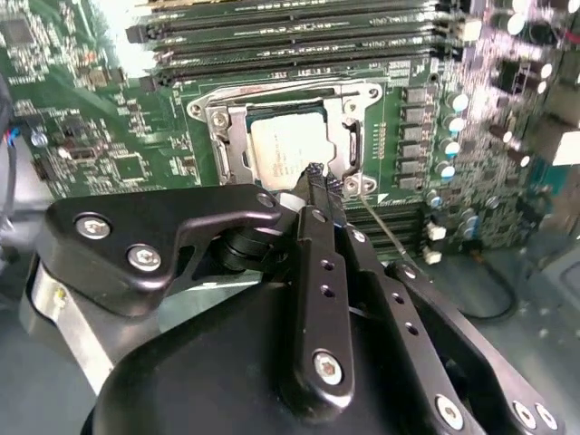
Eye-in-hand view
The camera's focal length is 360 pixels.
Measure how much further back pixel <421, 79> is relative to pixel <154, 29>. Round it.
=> roughly 3 centimeters
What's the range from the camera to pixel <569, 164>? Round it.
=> roughly 20 centimeters
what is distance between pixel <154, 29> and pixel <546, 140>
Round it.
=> roughly 20 centimeters
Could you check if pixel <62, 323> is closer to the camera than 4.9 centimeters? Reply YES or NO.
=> NO
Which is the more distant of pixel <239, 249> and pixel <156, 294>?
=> pixel <239, 249>
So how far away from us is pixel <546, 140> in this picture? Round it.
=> roughly 19 centimeters
